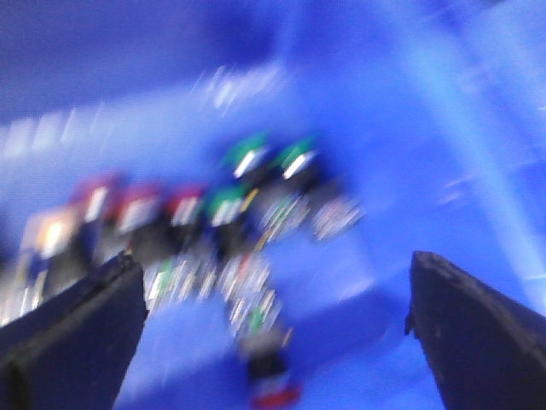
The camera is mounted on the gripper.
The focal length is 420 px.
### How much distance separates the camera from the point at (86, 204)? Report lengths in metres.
Looks like 0.301m.

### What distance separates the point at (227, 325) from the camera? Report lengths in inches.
Its depth is about 11.7in.

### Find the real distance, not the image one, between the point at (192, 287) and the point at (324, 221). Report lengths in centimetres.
Close to 11.1cm.

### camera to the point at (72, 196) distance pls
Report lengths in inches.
Estimated at 11.9in.

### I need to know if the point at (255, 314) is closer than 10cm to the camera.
nope

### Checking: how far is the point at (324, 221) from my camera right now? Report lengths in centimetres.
Roughly 32.7cm from the viewpoint.

